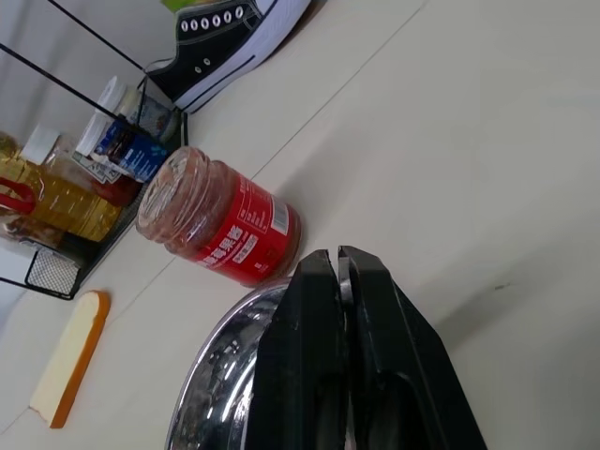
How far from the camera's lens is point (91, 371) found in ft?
1.217

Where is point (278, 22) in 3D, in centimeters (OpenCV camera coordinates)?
(-1.6, -20.1, 36.5)

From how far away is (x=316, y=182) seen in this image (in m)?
0.240

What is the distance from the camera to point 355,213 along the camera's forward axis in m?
0.202

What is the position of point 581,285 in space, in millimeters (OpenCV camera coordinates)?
(90, 19, 115)

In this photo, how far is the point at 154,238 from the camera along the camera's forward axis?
19.6 cm

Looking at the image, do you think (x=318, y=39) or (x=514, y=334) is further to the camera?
(x=318, y=39)

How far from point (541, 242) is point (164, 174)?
7.09 inches

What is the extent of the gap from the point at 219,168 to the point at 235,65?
11.04 inches

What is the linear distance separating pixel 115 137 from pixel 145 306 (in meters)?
0.206

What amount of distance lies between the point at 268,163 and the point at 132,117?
281 mm

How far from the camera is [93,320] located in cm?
40.1

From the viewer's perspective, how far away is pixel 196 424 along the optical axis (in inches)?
7.29

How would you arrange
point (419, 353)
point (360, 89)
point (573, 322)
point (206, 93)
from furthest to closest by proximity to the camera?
point (206, 93), point (360, 89), point (573, 322), point (419, 353)

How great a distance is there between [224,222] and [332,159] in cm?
8.7

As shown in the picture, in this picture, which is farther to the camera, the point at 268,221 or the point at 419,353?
the point at 268,221

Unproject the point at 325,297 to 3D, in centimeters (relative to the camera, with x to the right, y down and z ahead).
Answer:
(0.6, 1.4, 7.0)

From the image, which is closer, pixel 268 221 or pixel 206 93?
pixel 268 221

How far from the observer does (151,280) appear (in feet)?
1.190

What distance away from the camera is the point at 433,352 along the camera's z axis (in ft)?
0.214

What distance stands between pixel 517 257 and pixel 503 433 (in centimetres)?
5.8

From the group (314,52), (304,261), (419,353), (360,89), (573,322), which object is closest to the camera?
(419,353)

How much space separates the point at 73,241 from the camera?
0.518 metres
